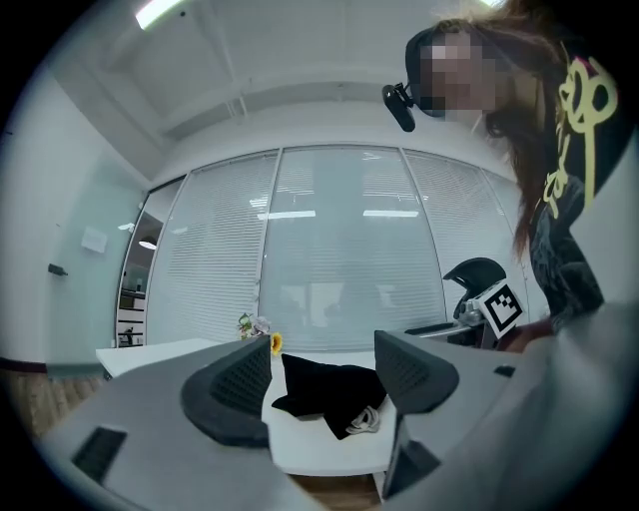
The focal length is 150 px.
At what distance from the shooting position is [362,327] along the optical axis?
71.7 cm

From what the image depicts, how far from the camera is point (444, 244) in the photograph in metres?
0.82

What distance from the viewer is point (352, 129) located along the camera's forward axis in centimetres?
123.5

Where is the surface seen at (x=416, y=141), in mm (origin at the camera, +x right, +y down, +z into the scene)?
(978, -1191, 1163)

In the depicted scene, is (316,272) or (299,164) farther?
(299,164)

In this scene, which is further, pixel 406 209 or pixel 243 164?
pixel 243 164

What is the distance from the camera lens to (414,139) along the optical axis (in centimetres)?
117.5

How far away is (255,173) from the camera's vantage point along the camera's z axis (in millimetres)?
1128

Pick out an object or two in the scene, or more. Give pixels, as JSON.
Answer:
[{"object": "bag", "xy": [329, 392]}]

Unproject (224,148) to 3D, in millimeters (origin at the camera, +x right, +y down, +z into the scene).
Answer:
(-1094, -1217, 1286)

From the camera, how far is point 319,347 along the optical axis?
27.53 inches

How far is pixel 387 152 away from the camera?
3.664 feet

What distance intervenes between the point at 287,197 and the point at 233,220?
16.75 inches

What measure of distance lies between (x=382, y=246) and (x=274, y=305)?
0.71 meters

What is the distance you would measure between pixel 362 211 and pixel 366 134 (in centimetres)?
96.5

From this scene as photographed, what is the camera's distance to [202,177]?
3.927 ft

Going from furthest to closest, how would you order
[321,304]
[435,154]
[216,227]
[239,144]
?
1. [239,144]
2. [435,154]
3. [216,227]
4. [321,304]

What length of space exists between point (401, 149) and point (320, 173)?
2.716 feet
